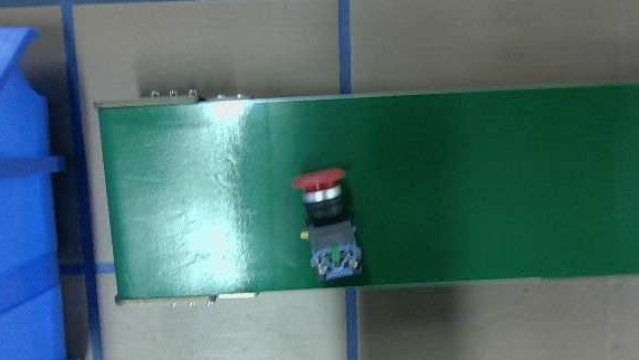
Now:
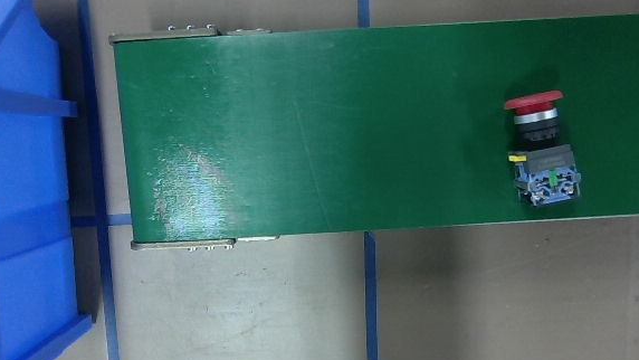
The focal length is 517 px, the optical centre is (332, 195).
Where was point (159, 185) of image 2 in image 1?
[141, 244]
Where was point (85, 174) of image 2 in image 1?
[74, 225]
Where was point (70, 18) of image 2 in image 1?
[60, 74]
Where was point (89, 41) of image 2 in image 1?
[78, 97]
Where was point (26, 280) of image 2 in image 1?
[14, 335]
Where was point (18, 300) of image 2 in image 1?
[6, 356]
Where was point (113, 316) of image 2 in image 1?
out of view
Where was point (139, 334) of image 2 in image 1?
out of view
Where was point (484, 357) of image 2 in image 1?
out of view
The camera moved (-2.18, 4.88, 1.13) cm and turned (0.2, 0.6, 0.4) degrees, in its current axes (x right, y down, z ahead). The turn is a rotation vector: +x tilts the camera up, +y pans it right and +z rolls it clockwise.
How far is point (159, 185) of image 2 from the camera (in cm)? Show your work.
Same point in image 1: (141, 244)
Lens distortion: small
Corrected for the turn = (141, 244) rotated by (-0.2, -0.6, -0.4) degrees = (135, 247)
Shift in y = 247 - 185 = 62 px
Pixels from centre = 247 - 195 = 52 px
Depth = (focal length * move down - pixels from centre * move ahead) / shift = (517 * 4.88 - 52 * 1.13) / 62 = (2522.96 - 58.76) / 62 = 2464.2 / 62 = 39.7 cm
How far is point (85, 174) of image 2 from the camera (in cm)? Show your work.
Same point in image 1: (74, 225)
Lens distortion: small
Corrected for the turn = (74, 225) rotated by (-0.2, -0.6, -0.4) degrees = (67, 229)
Shift in y = 229 - 174 = 55 px
Pixels from centre = 229 - 195 = 34 px
Depth = (focal length * move down - pixels from centre * move ahead) / shift = (517 * 4.88 - 34 * 1.13) / 55 = (2522.96 - 38.42) / 55 = 2484.54 / 55 = 45.2 cm
